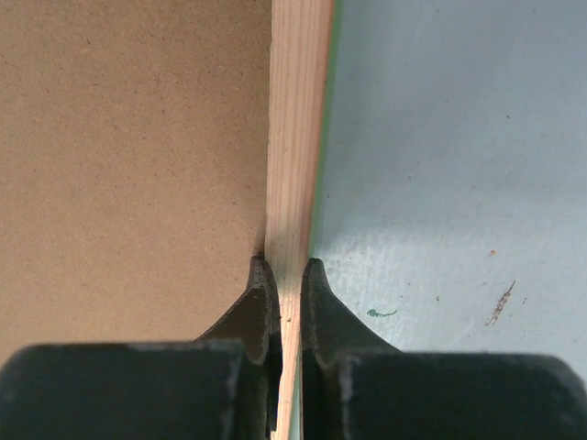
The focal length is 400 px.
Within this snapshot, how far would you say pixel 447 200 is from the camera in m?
0.132

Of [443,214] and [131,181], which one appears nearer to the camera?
[443,214]

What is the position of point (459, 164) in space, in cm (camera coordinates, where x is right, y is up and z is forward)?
(5.3, 1.8, 12.5)

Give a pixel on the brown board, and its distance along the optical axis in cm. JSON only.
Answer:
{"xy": [86, 137], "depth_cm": 15.2}

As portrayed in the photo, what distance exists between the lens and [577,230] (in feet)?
0.419

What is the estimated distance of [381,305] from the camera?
0.164 meters

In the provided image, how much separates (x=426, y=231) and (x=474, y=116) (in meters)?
0.043

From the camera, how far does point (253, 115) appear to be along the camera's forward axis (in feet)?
0.433

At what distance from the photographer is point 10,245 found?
197 mm

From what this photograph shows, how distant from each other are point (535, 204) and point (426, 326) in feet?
0.219

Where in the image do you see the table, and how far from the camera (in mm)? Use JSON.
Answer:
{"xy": [500, 184], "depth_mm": 126}

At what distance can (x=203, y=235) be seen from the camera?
0.165 meters

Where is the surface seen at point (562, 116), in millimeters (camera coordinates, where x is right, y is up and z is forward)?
(77, 29, 111)

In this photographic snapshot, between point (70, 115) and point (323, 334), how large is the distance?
0.129 m

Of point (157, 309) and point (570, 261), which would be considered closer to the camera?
point (570, 261)

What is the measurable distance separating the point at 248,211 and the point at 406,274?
2.60 inches

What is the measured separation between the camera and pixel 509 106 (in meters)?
0.113

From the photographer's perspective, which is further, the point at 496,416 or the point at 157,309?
the point at 157,309

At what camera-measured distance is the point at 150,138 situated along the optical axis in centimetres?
14.5
